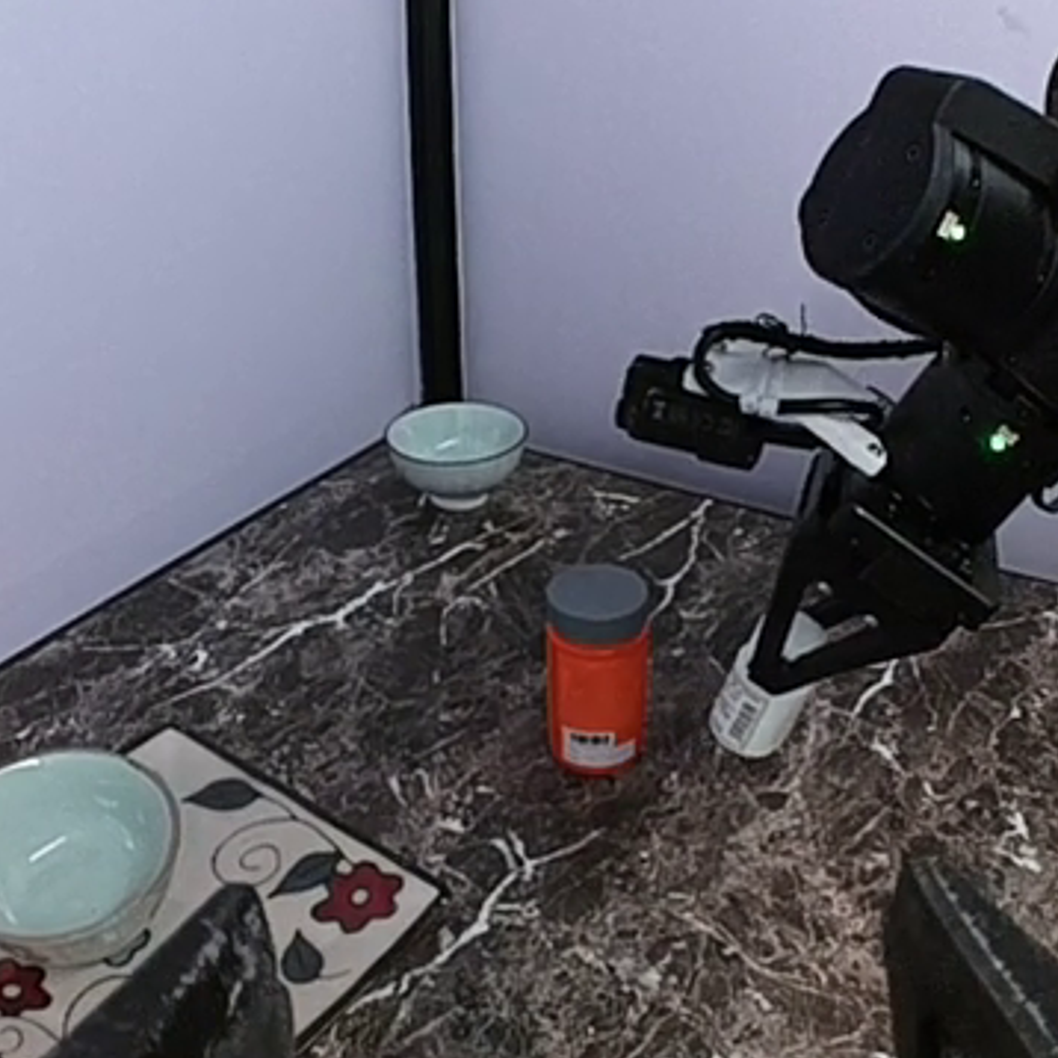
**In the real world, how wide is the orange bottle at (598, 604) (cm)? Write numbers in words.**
Five centimetres.

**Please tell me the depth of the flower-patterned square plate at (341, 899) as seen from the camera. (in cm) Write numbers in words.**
Forty-three centimetres.

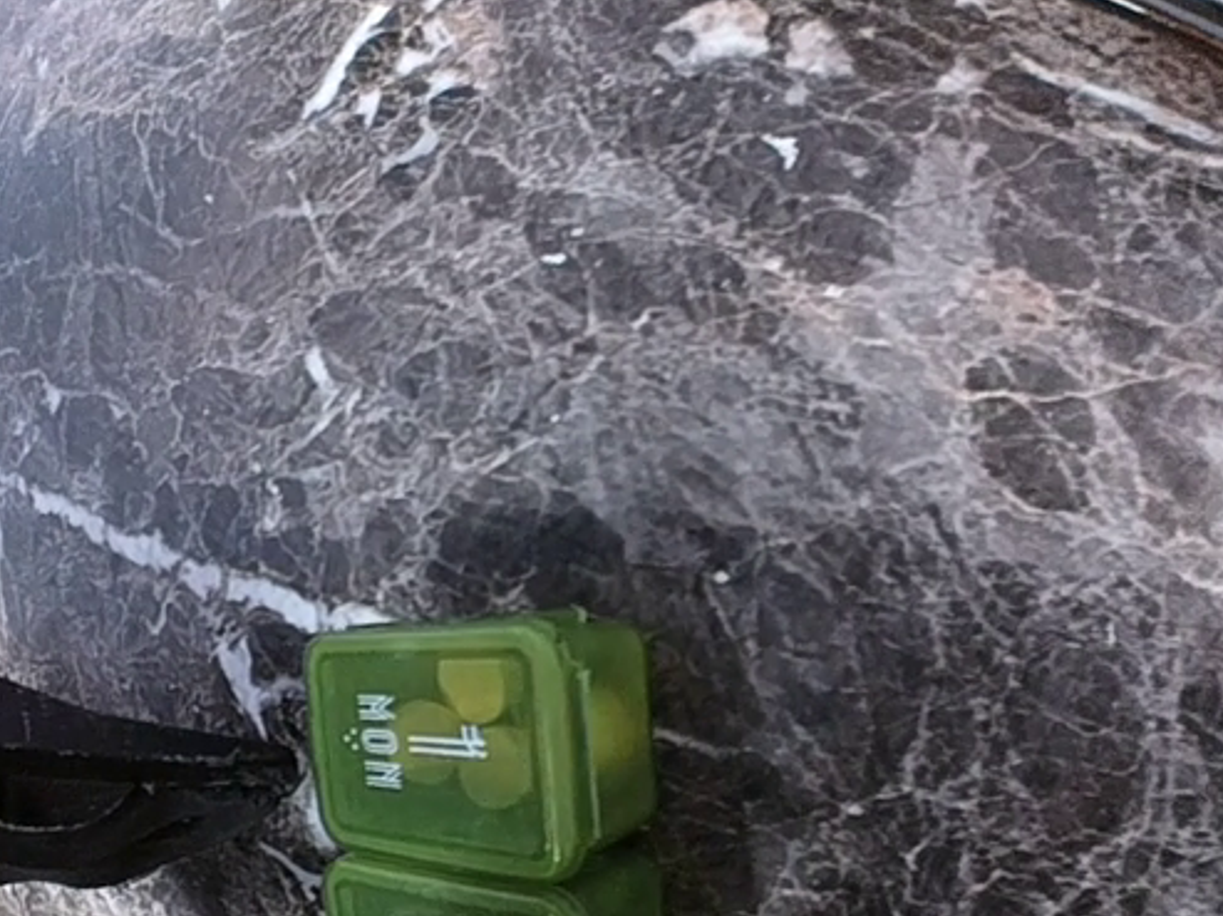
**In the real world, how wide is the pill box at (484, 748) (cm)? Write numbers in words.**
Three centimetres.

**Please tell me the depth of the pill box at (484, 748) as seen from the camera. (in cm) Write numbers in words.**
Nine centimetres.

